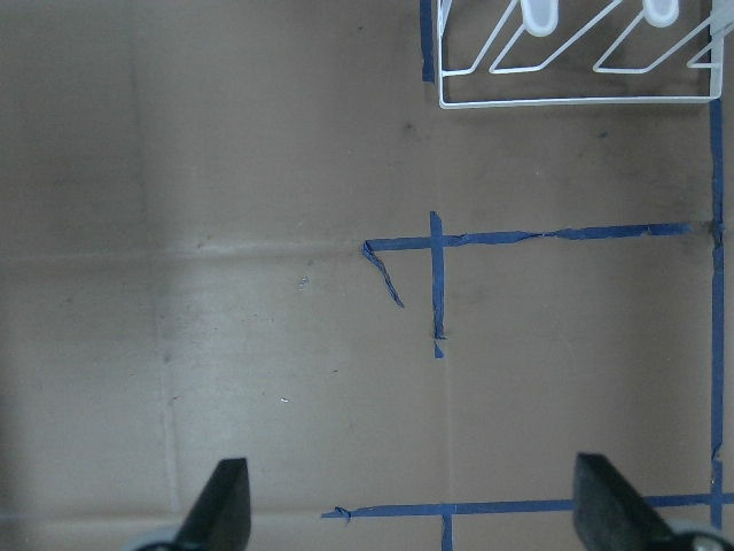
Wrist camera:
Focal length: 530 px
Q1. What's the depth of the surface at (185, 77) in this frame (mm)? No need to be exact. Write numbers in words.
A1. Four hundred fifty-four millimetres

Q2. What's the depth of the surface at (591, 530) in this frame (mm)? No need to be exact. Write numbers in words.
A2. One hundred thirty-five millimetres

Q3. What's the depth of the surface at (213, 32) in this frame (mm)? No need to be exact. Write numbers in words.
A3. Four hundred fifty millimetres

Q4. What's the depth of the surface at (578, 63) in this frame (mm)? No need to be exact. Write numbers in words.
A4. Four hundred forty-three millimetres

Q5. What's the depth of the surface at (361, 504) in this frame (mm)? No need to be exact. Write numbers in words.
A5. Four hundred eighty-one millimetres

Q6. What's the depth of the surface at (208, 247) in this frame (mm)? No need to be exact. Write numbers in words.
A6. Four hundred sixty-five millimetres

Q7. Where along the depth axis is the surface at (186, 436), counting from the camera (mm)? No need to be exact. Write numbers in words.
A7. Four hundred seventy-nine millimetres

